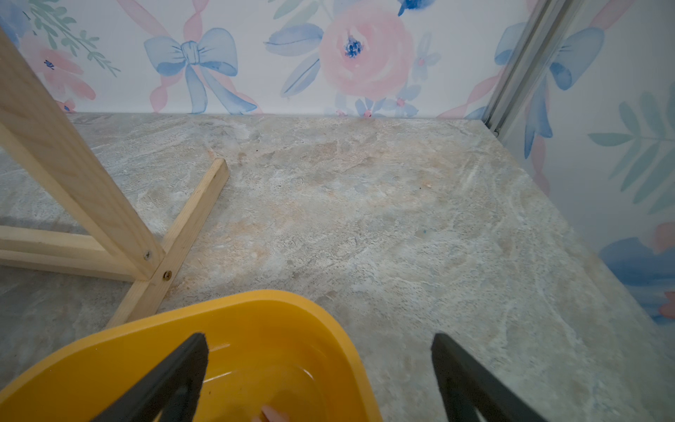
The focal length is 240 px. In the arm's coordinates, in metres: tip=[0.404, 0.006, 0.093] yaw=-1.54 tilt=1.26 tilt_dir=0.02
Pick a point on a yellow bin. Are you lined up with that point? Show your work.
Yellow bin: at (284, 361)
Spot straight below the gripper: (323, 384)
Error right in the picture: about -0.026 m
Error up in the picture: about 0.014 m
Picture right, in the arm's axes = (cos(yaw), sin(yaw)) = (cos(-1.54), sin(-1.54)) = (0.031, -1.000)
Picture up, in the arm's axes = (-sin(yaw), cos(yaw)) = (1.000, 0.031)
Move = error right * picture right + error up * picture up = -0.026 * (0.031, -1.000) + 0.014 * (1.000, 0.031) = (0.013, 0.026) m
Target = tip + move = (0.404, 0.006) + (0.013, 0.026) = (0.417, 0.032) m
Length of the move = sqrt(0.013^2 + 0.026^2) = 0.029 m
Lined up (within 0.02 m)? 0.029 >= 0.02, so no
